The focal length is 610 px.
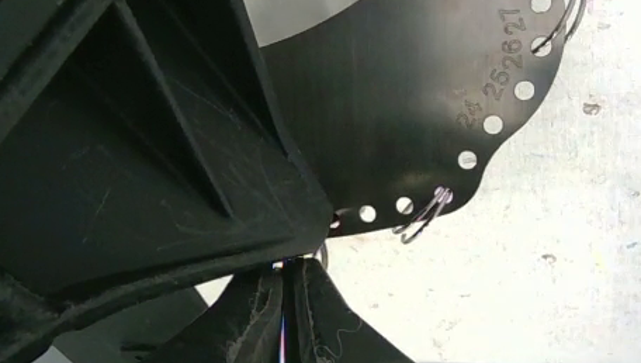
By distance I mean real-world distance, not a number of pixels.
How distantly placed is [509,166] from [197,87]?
0.485 ft

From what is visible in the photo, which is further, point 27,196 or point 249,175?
point 249,175

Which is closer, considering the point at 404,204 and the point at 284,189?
the point at 284,189

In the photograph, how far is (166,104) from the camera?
0.298 feet

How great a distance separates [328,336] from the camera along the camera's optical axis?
0.09m

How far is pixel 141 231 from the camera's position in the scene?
93 mm

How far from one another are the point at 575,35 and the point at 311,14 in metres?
0.08

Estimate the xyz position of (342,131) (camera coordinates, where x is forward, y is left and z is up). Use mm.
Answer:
(180, -6, 15)

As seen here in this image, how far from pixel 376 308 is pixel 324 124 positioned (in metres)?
0.15

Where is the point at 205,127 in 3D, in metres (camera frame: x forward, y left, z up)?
(0.108, 0.020, 0.010)

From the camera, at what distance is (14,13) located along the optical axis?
0.06 m

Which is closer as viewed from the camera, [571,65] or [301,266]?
[301,266]

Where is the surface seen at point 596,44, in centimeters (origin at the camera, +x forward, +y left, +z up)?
(18.4, -8.2, 4.1)

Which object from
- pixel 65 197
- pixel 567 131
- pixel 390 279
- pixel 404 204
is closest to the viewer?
pixel 65 197

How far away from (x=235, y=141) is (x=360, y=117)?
7.0 cm

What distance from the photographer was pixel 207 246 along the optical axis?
0.10m

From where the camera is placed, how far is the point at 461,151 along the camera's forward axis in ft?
0.57

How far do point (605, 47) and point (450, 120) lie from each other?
0.178 ft

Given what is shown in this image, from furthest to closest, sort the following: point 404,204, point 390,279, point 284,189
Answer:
point 390,279 → point 404,204 → point 284,189

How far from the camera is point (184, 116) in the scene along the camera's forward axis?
0.343 feet

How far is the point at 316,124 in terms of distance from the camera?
0.594 ft

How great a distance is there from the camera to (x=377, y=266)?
28.1 centimetres

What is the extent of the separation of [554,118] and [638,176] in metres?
0.04
